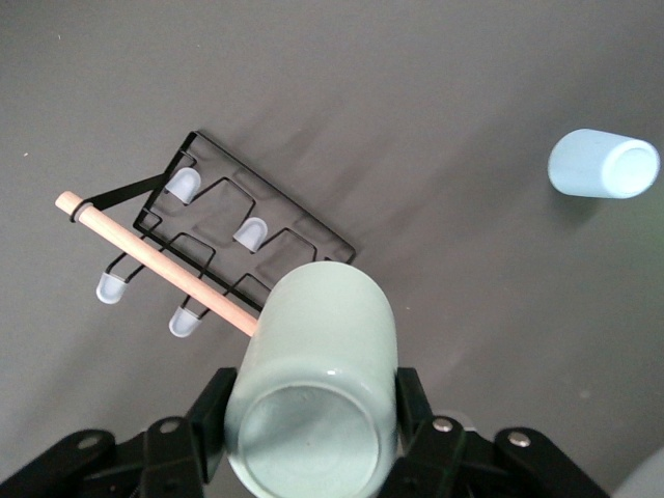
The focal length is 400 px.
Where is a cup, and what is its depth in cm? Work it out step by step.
Location: (593, 163)
Edges: (600, 196), (607, 133)
Size in the image = √((607 − 600)² + (196 − 133)²) = 63 px
Physical size ≈ 6.4 cm
Depth = focal length × physical size ÷ size in the image = 400 × 6.4 ÷ 63 = 40.6 cm
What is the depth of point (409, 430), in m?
0.12
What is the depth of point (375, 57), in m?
0.42
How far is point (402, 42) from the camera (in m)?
0.42
